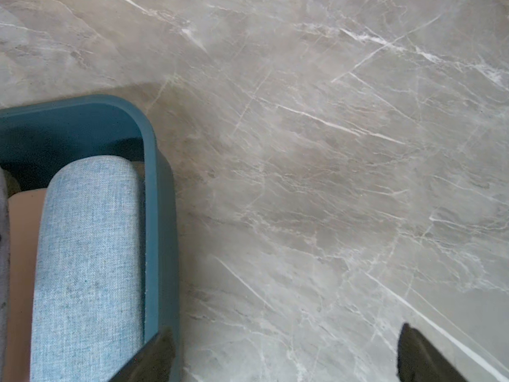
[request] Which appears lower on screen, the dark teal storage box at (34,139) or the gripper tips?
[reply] the gripper tips
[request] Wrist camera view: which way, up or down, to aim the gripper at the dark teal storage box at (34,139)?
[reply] up
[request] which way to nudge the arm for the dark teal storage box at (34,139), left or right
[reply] left
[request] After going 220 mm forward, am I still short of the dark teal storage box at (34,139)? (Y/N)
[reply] N
